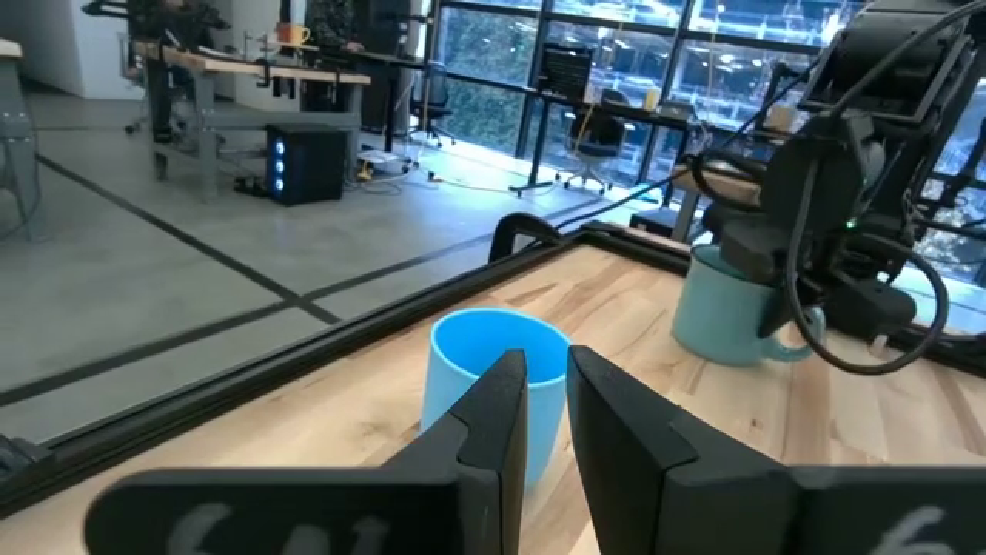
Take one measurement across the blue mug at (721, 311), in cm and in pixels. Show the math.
Real size ≈ 12.9 cm
Endpoints: (684, 283), (786, 361)
Size in the image = √((786 − 684)² + (361 − 283)²) = 128 px
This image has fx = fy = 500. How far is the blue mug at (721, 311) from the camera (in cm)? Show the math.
Depth = focal length × real size / size in the image = 500 × 12.9 / 128 = 50.4 cm
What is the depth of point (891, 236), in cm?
57.2
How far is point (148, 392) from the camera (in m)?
1.51
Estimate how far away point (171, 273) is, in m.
2.22
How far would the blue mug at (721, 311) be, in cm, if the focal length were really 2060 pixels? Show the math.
Depth = focal length × real size / size in the image = 2060 × 12.9 / 128 = 207.6 cm
